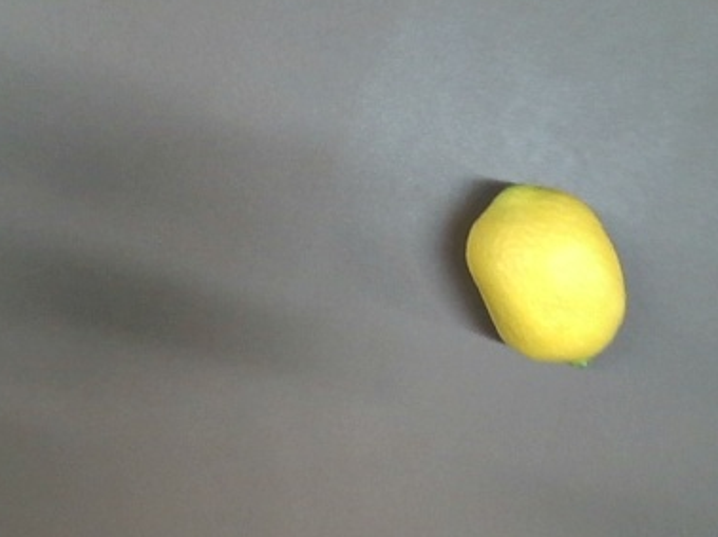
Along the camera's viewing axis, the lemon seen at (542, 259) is 30.4 centimeters out.
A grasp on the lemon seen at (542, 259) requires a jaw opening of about 5.7 centimeters.
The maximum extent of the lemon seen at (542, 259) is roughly 8.4 centimeters.
